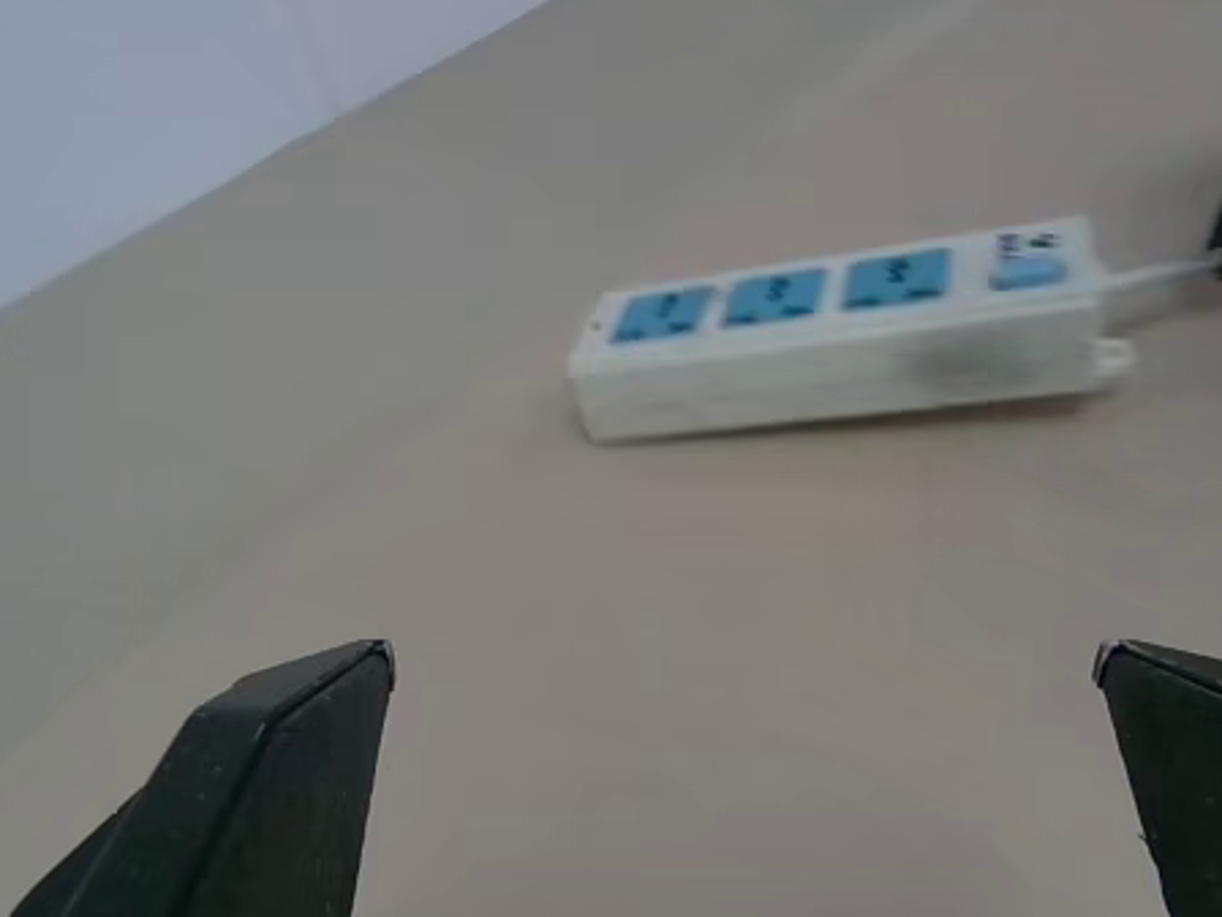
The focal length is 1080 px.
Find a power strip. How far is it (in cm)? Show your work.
Pixel: (981, 317)
Endpoints: (568, 358), (1104, 303)
Size in the image = sqrt((1104 - 568)**2 + (358 - 303)**2) = 539 px
Real size ~ 15.8 cm
Distance = focal length * real size / size in the image = 1080 * 15.8 / 539 = 31.7 cm
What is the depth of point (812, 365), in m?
0.323
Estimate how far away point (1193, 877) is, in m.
0.087
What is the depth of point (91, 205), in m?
0.567
